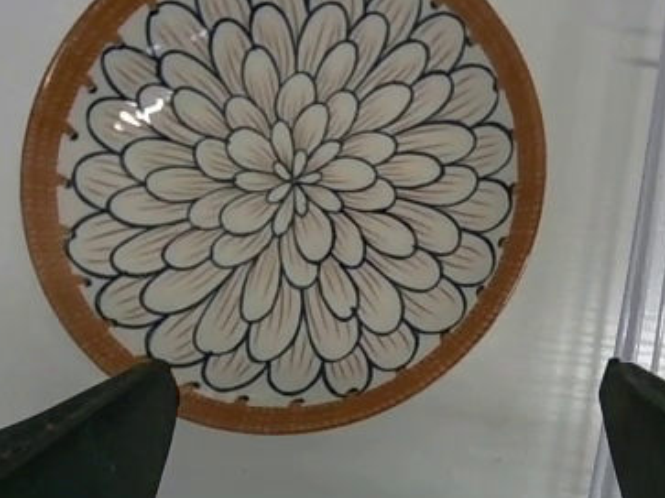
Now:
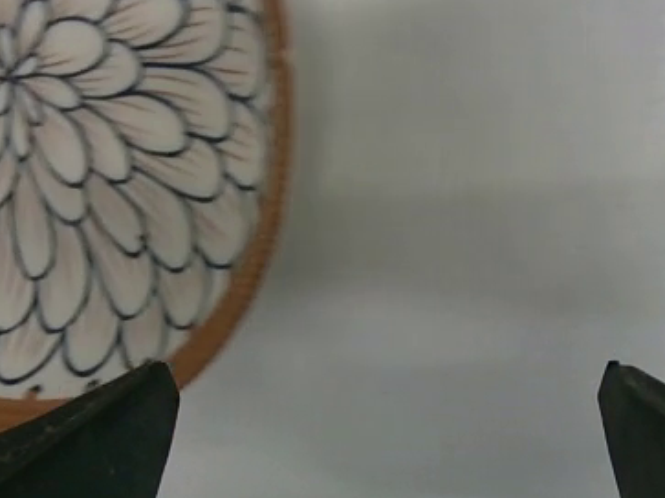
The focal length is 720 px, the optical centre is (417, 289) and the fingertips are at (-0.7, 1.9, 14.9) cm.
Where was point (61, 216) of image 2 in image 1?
[291, 281]
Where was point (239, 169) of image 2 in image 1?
[458, 273]
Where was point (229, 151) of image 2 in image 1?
[450, 262]
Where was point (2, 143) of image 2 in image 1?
[266, 222]
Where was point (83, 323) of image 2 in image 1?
[287, 359]
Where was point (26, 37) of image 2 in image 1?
[316, 161]
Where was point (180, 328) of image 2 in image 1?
[385, 370]
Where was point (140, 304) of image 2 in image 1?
[343, 353]
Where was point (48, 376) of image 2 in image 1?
[254, 391]
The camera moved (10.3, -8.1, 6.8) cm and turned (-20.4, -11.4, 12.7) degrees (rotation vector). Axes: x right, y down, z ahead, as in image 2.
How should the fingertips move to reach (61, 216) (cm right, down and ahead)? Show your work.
Same point in image 1: (291, 281)
Lens distortion: small
Without the rotation = (291, 281) rotated by (20.4, 11.4, -12.7) degrees = (404, 30)
Disparity in x = 404 - 61 = 343 px
Pixels from centre = 404 - 417 = -13 px
Depth = (focal length · move right - pixels from centre · move ahead) / disparity = (720 · 10.3 - (-13) · 6.8) / 343 = (7416 - (-88.4)) / 343 = 7504.4 / 343 = 21.9 cm
Right of the camera = (x - centre x) · depth / focal length = (61 - 417) · 21.9 / 720 = -10.8 cm
Down from the camera = (y - centre y) · depth / focal length = (216 - 289) · 21.9 / 720 = -2.2 cm
From the fingertips = (right, down, depth) - fingertips = (-10.8, -2.2, 21.9) - (-0.7, 1.9, 14.9) = (-10.1, -4.1, 7.0) cm
Between the fingers? no
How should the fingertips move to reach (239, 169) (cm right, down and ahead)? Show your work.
Same point in image 1: (458, 273)
Lens distortion: small
Without the rotation = (458, 273) rotated by (20.4, 11.4, -12.7) degrees = (579, -28)
Disparity in x = 579 - 239 = 340 px
Pixels from centre = 579 - 417 = 162 px
Depth = (focal length · move right - pixels from centre · move ahead) / disparity = (720 · 10.3 - 162 · 6.8) / 340 = (7416 - 1101.6) / 340 = 6314.4 / 340 = 18.6 cm
Right of the camera = (x - centre x) · depth / focal length = (239 - 417) · 18.6 / 720 = -4.6 cm
Down from the camera = (y - centre y) · depth / focal length = (169 - 289) · 18.6 / 720 = -3.1 cm
From the fingertips = (right, down, depth) - fingertips = (-4.6, -3.1, 18.6) - (-0.7, 1.9, 14.9) = (-3.9, -5.0, 3.7) cm
Between the fingers? no
